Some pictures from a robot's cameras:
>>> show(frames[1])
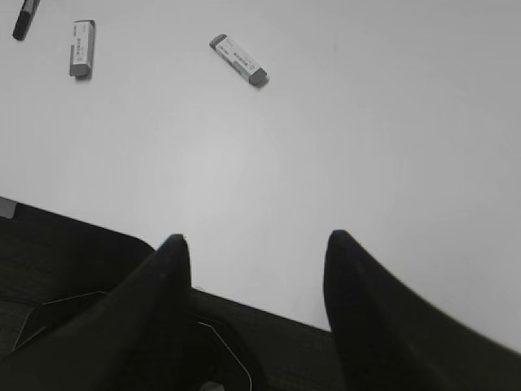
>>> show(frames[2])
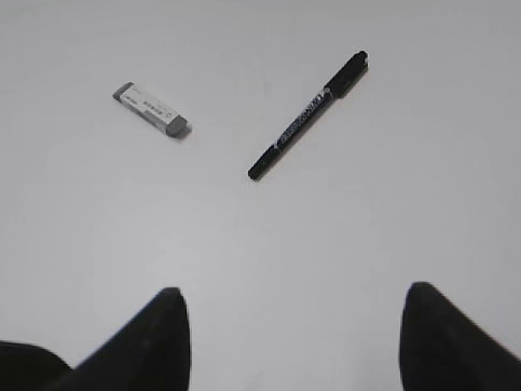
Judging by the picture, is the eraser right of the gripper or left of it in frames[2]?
left
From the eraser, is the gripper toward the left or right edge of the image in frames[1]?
right
